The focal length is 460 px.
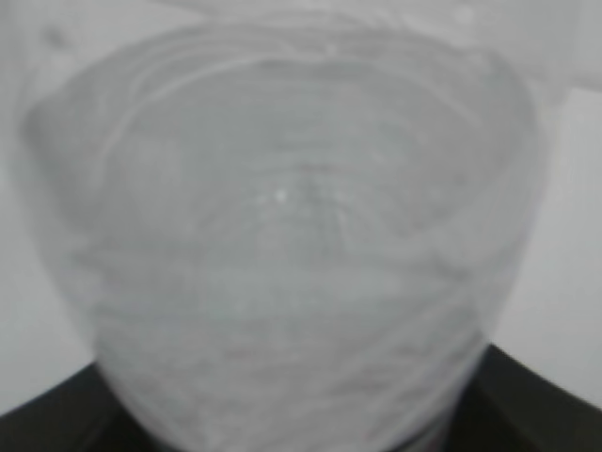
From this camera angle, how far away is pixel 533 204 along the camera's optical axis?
0.258m

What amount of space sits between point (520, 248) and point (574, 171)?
7.8 centimetres

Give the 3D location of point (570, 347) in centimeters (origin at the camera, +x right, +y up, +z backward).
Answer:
(11.2, -5.8, -19.6)

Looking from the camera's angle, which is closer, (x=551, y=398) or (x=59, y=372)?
(x=551, y=398)

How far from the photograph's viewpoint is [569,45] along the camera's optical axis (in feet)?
1.101

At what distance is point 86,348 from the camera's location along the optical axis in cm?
20.6

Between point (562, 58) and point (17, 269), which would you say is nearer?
point (17, 269)

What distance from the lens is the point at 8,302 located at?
226mm

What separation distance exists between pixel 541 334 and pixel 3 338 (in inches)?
9.43

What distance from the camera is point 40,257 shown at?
0.245 m

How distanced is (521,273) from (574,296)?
0.024 m

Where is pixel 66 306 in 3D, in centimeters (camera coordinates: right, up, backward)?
(-11.3, -4.6, -22.2)

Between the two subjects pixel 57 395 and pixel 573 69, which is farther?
pixel 573 69

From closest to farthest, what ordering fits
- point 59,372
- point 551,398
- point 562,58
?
1. point 551,398
2. point 59,372
3. point 562,58

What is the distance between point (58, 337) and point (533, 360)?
0.679 feet

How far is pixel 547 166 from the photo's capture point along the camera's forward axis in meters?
0.281

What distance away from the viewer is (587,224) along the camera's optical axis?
24.6 cm

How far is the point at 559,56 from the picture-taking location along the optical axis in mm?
340

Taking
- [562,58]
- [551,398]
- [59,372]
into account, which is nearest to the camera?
[551,398]

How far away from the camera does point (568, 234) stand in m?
0.242

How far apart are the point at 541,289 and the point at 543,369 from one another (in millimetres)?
42

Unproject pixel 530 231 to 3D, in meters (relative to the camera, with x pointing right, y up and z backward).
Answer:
(0.119, -0.012, -0.245)

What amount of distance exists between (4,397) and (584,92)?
397 millimetres
